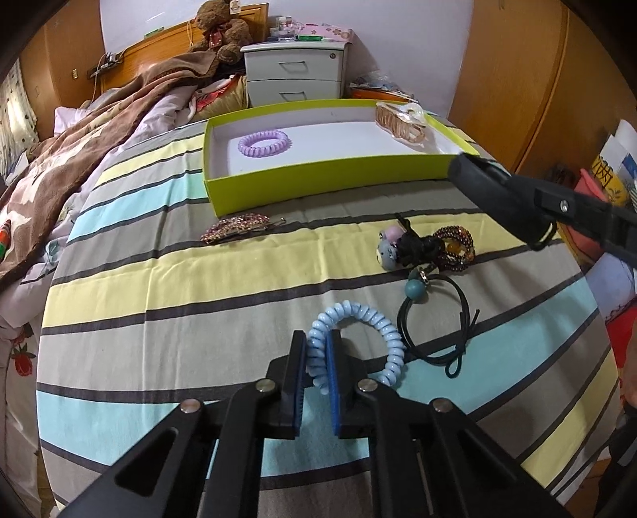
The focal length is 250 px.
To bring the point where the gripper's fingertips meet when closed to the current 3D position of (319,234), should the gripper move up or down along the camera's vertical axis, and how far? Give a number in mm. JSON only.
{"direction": "up", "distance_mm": 63}

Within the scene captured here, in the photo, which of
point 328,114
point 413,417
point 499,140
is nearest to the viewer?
point 413,417

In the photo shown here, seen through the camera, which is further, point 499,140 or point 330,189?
point 499,140

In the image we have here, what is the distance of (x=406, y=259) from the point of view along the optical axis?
0.465 ft

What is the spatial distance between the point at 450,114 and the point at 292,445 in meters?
1.568

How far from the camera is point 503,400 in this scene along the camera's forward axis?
0.349ft

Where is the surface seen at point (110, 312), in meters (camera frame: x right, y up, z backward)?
(-0.147, -0.028, -0.130)

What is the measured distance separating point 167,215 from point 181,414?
0.177 m

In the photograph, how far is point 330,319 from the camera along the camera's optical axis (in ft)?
0.438

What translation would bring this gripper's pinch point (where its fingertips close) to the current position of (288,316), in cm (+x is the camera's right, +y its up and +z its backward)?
(-1.5, 1.0, -0.7)

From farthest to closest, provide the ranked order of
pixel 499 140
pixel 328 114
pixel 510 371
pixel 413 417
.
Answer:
pixel 499 140 → pixel 328 114 → pixel 510 371 → pixel 413 417

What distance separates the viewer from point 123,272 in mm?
148

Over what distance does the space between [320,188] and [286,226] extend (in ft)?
0.151

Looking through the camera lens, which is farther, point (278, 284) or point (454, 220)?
point (454, 220)

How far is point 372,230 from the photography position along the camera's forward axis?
17.5cm

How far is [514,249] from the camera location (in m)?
0.174

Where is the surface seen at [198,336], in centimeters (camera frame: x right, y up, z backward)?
(-6.8, -3.6, -12.8)

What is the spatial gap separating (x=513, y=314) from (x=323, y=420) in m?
0.156

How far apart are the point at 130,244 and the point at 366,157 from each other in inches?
8.25

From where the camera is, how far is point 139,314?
132 millimetres

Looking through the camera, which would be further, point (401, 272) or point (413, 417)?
point (401, 272)

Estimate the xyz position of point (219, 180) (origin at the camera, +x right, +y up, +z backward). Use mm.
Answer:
(-66, 65, -152)

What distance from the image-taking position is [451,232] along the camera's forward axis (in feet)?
0.555

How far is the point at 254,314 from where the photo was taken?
0.450 feet

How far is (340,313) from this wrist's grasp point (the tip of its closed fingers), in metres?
0.020

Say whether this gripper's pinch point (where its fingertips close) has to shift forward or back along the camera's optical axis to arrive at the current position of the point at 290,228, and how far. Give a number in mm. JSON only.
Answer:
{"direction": "forward", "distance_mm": 43}

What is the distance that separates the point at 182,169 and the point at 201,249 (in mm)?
126
